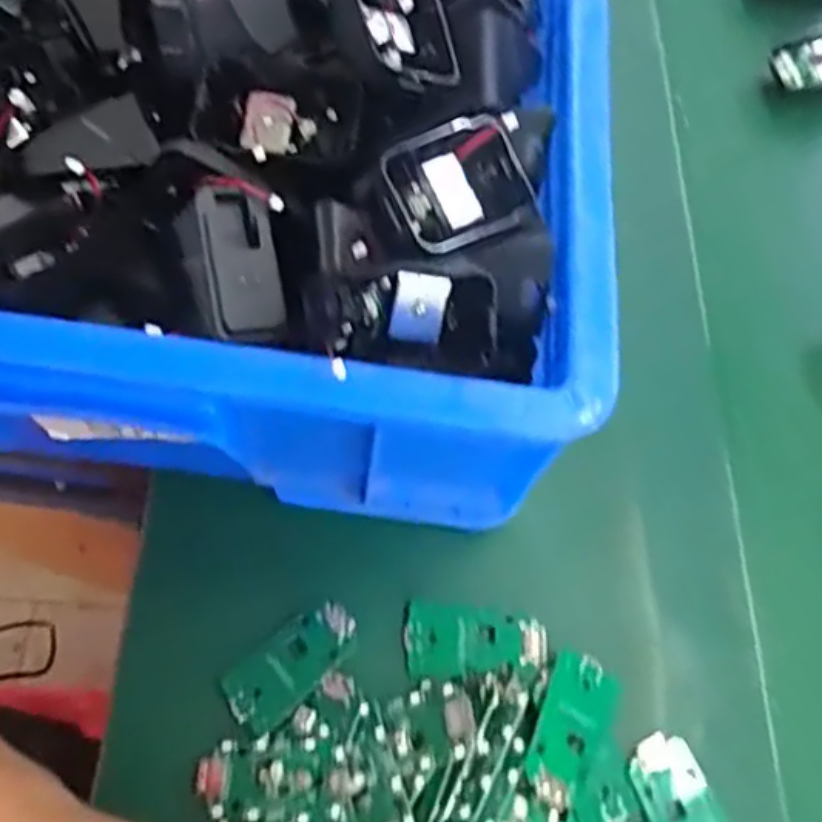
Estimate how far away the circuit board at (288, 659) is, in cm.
38.5
